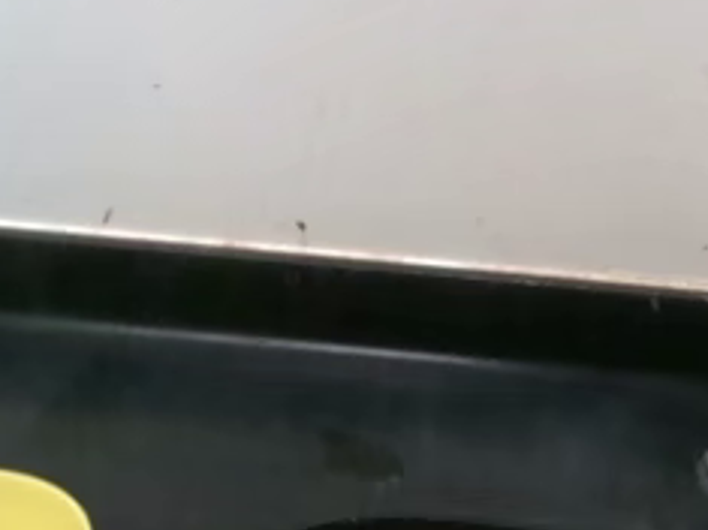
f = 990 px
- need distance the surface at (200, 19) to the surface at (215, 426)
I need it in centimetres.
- Approx. 18.9 cm
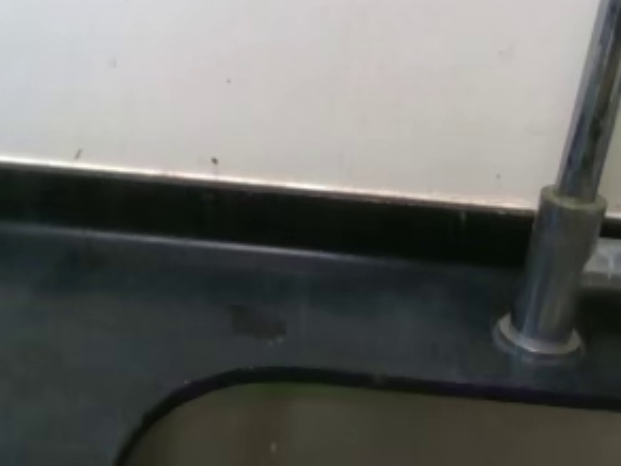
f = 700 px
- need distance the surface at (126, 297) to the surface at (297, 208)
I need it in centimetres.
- Approx. 13.4 cm
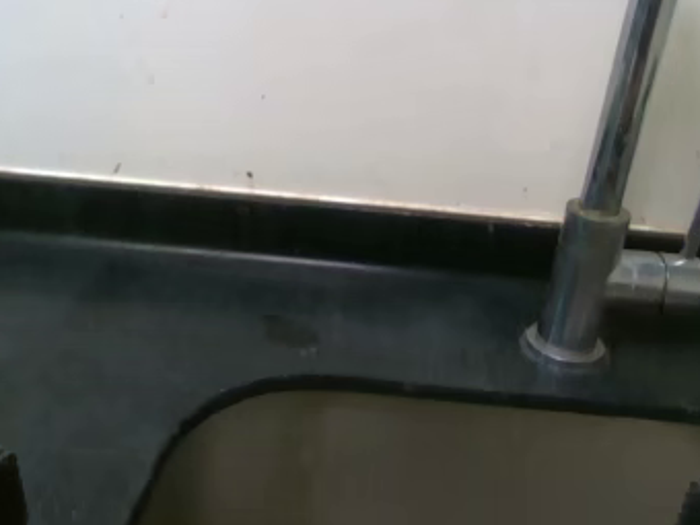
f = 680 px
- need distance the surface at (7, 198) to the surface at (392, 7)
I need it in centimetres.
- Approx. 31.2 cm
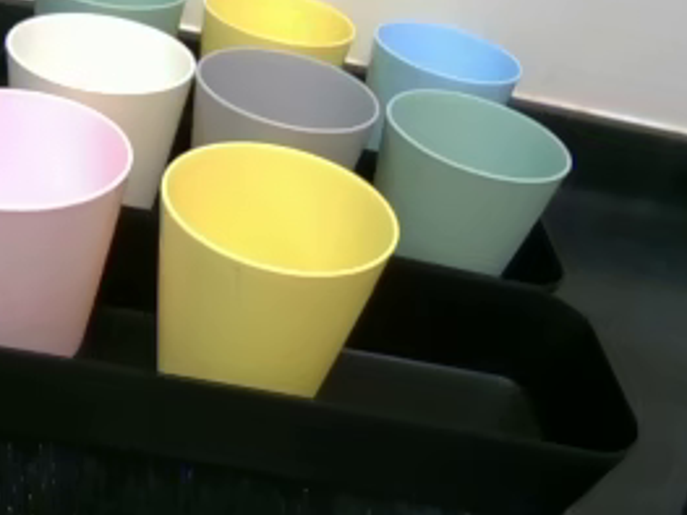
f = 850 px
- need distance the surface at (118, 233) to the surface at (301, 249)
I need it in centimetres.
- Approx. 7.2 cm
